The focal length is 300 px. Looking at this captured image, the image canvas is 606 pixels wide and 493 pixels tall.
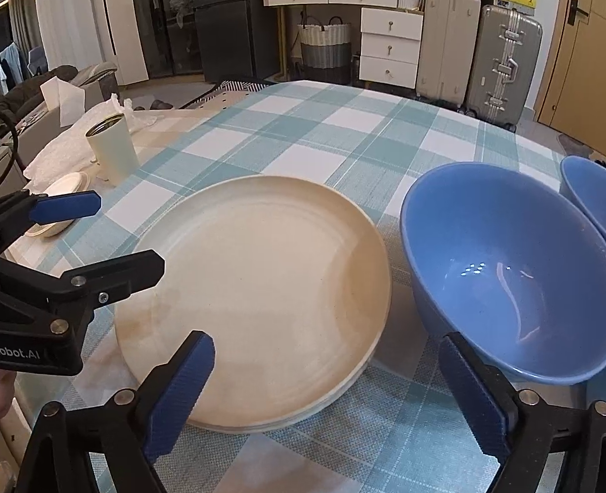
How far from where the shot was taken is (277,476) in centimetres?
15.4

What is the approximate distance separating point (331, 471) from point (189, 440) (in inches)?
4.12

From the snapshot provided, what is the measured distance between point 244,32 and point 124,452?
2.45m

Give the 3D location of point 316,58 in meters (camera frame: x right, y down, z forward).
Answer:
(0.073, -1.331, 1.796)

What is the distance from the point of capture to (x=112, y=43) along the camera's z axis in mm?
2294

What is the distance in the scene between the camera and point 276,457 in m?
0.16

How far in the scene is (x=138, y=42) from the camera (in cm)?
225.4

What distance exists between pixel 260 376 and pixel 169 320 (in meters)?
0.09

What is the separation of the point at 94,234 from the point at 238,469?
34.8 centimetres

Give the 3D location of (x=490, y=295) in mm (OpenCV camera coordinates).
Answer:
(159, 41, 214)

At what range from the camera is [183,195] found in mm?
360

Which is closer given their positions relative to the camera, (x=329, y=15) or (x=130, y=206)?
(x=130, y=206)

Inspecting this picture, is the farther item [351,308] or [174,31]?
[174,31]

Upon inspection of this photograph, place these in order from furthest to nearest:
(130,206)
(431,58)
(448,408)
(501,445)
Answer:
1. (431,58)
2. (130,206)
3. (448,408)
4. (501,445)

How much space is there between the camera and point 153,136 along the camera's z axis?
0.72m

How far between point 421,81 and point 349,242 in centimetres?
186.7

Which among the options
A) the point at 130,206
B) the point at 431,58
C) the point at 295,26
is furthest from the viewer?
the point at 295,26

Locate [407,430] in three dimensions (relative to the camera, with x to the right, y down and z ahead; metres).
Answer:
(0.068, 0.123, 0.162)

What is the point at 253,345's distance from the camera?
7.89 inches

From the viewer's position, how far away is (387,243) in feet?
0.90

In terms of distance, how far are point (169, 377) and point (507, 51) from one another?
1983 millimetres

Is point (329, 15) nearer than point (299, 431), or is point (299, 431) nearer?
point (299, 431)

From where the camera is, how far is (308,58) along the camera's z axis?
6.044ft
